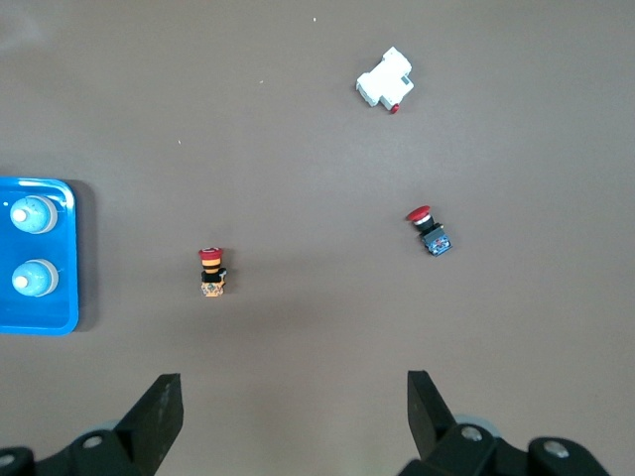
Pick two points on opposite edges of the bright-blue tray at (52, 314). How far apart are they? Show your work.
Real span ≈ 26.2 cm
Opposite edges: (39, 178), (39, 333)
Apparent span = 333 − 178 = 155 px
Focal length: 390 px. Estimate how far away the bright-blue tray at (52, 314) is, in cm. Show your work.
Depth = focal length × real span / apparent span = 390 × 26.2 / 155 = 65.9 cm
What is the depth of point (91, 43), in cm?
62.2
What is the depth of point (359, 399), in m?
0.675
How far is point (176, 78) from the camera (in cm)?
62.4
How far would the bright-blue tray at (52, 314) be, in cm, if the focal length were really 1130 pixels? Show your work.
Depth = focal length × real span / apparent span = 1130 × 26.2 / 155 = 191.0 cm
